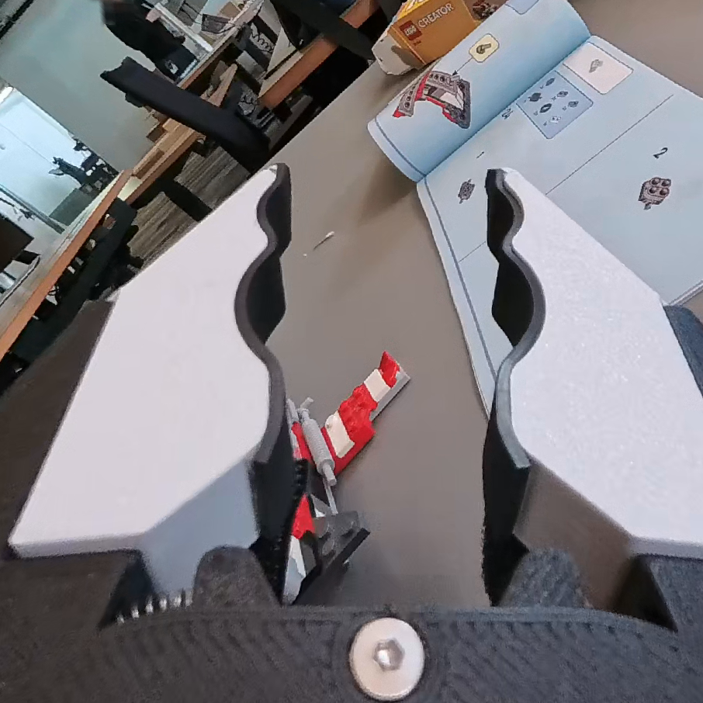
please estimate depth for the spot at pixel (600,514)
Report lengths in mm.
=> It's 69 millimetres away.
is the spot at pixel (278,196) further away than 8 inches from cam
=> No
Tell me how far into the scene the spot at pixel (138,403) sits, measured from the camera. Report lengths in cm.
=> Roughly 8.1 centimetres from the viewpoint.
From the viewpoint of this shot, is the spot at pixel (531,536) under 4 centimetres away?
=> No
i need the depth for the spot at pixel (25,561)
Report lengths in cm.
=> Looks like 6.8 centimetres.
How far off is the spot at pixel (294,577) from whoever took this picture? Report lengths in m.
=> 0.186 metres or so.
